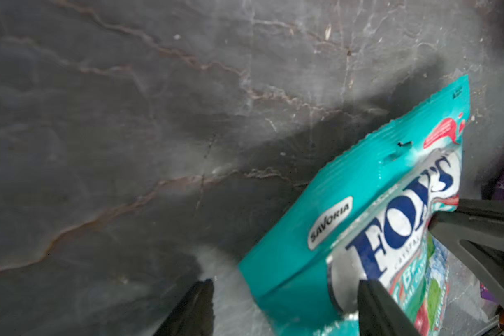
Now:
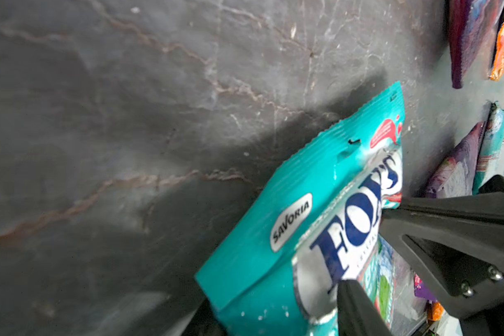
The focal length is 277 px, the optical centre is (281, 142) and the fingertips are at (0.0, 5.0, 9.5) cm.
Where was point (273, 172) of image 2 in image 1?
[313, 174]
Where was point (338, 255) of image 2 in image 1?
[376, 257]
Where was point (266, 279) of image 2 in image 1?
[301, 274]
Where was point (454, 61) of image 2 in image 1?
out of view
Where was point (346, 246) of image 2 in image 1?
[385, 249]
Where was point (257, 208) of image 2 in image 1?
[297, 210]
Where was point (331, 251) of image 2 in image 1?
[368, 252]
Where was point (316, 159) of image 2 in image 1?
[361, 163]
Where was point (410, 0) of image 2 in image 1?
out of view
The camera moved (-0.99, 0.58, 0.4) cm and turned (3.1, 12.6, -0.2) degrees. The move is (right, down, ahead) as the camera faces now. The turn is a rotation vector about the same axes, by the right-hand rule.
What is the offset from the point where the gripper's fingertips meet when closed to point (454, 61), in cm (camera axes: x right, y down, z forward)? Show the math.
Match in image 1: out of view, so can't triangulate
Estimated depth ~ 20.8 cm
Right of the camera ~ 13.0 cm
Down from the camera ~ -5.7 cm
From the fingertips = (right, down, depth) - fingertips = (13.0, -5.7, 20.8) - (0.0, 5.0, 9.5) = (13.0, -10.7, 11.3) cm
If I closed now, would that point be between the fingertips? no
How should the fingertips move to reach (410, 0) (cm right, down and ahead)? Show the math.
Match in image 1: out of view, so can't triangulate
Estimated depth ~ 16.2 cm
Right of the camera ~ 7.6 cm
Down from the camera ~ -7.8 cm
From the fingertips = (right, down, depth) - fingertips = (7.6, -7.8, 16.2) - (0.0, 5.0, 9.5) = (7.6, -12.8, 6.7) cm
If I closed now, would that point be between the fingertips? no
